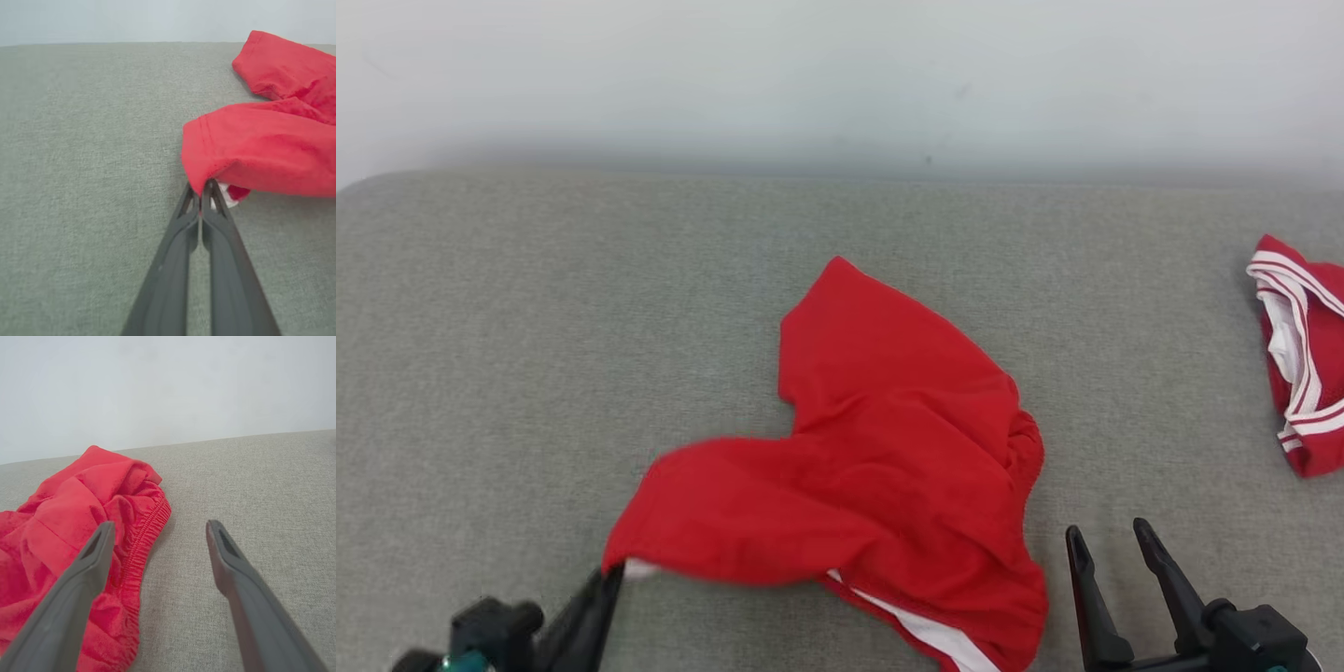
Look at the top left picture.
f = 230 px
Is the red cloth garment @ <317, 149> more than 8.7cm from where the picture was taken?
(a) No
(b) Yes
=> b
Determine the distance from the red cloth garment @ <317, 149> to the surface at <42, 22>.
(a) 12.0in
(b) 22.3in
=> b
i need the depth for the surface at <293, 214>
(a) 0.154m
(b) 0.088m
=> a
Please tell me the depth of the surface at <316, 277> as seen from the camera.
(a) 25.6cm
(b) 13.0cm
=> b
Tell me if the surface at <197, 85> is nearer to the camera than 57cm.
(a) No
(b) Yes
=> b
